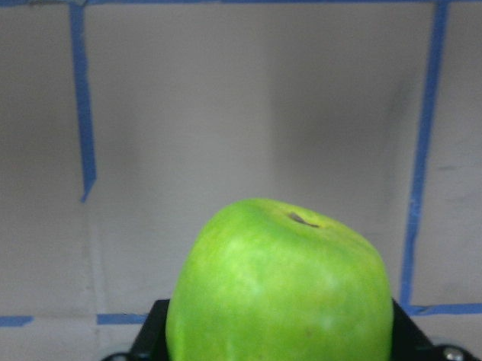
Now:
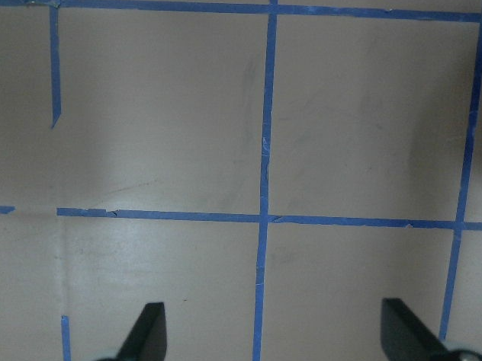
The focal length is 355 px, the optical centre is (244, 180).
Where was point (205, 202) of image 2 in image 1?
hidden
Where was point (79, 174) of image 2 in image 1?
[130, 264]
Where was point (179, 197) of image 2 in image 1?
hidden
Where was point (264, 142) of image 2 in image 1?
[412, 203]
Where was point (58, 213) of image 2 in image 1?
[99, 322]
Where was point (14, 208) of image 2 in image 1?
[32, 318]
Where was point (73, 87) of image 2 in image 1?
[114, 135]
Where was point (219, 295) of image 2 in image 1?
out of view
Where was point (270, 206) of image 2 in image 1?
[415, 295]
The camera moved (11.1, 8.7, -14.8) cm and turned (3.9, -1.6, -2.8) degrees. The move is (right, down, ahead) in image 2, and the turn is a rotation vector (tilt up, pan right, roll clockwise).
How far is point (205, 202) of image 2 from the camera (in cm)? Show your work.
Match in image 1: hidden, so can't triangulate
Depth by eye ≈ 42.4 cm
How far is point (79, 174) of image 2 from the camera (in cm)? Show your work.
Match in image 1: (130, 264)
Lens distortion: small
Corrected for the turn = (130, 264) rotated by (-3.9, 1.6, 2.8) degrees = (134, 284)
Shift in y = 284 − 174 = 110 px
Pixels from centre = 284 − 180 = 104 px
Depth = (focal length × move down − pixels from centre × move ahead) ÷ shift = (355 × 8.7 − 104 × (-14.8)) ÷ 110 = (3088.5 − (-1539.2)) ÷ 110 = 4627.7 ÷ 110 = 42.1 cm
